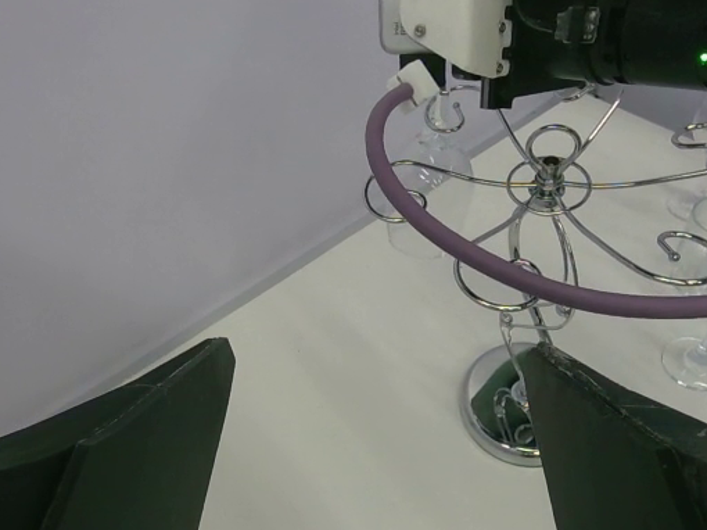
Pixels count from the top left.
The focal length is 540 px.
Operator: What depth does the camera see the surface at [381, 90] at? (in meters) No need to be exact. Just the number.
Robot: 0.77
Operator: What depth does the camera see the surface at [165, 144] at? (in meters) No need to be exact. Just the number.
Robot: 0.63
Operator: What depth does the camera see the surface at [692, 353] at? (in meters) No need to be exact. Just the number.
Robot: 0.60
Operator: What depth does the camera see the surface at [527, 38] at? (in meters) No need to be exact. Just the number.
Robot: 0.29
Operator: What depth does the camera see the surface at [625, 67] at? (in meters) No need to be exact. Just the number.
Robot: 0.26
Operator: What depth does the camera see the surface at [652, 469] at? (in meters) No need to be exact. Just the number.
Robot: 0.08
